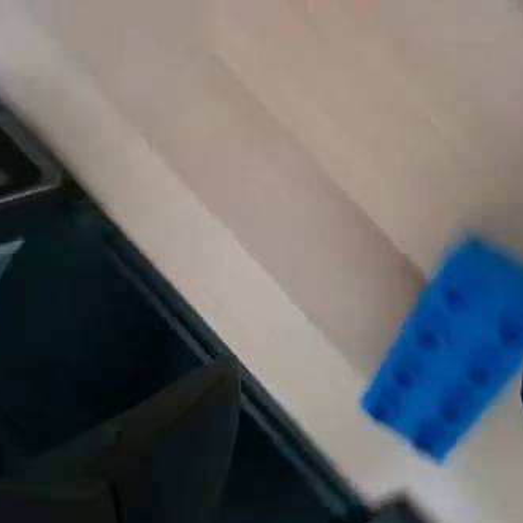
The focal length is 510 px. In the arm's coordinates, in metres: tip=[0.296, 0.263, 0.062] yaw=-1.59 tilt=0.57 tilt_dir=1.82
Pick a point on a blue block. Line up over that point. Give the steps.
Blue block: at (466, 368)
Where the gripper would land: (455, 286)
Offset right in the picture ≈ 0.007 m
Offset up in the picture ≈ -0.023 m
Picture right, in the arm's axes = (cos(yaw), sin(yaw)) = (cos(-1.59), sin(-1.59)) = (-0.019, -1.000)
Picture up, in the arm's axes = (-sin(yaw), cos(yaw)) = (1.000, -0.019)
Move = offset right × picture right + offset up × picture up = 0.007 × (-0.019, -1.000) + (-0.023) × (1.000, -0.019) = (-0.023, -0.007) m
Goal = tip + move = (0.296, 0.263) + (-0.023, -0.007) = (0.273, 0.256) m
Distance to move = √((-0.023)² + (-0.007)²) = 0.024 m
Lined up already (within 0.02 m)? 0.024 ≥ 0.02, so no
